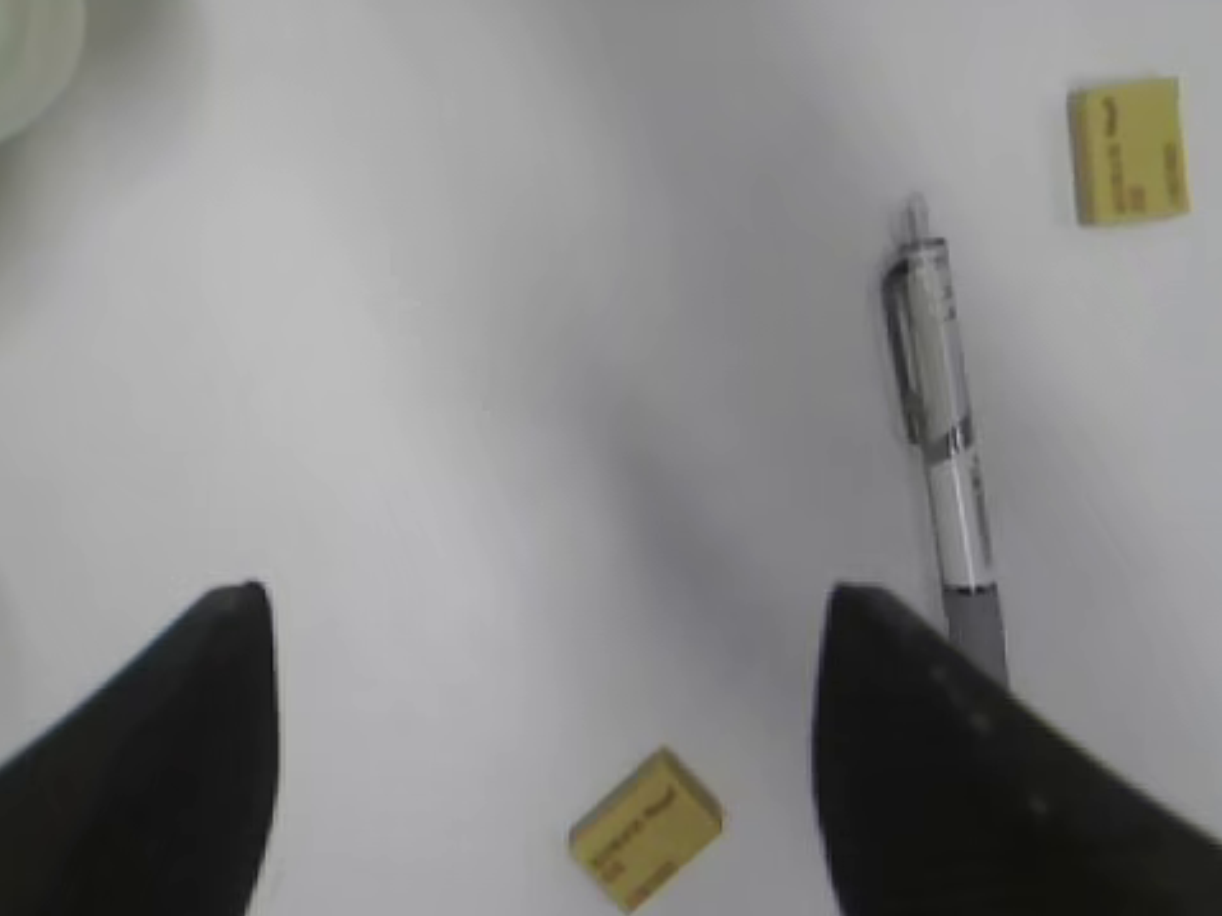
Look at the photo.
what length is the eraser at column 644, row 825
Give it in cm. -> Around 3.5 centimeters.
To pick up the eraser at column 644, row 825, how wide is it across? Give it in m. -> Around 0.023 meters.
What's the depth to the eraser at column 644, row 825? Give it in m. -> Around 0.302 meters.
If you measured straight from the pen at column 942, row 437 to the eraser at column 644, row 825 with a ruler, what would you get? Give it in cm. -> Around 11.6 centimeters.
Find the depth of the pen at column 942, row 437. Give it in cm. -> Around 29.5 centimeters.
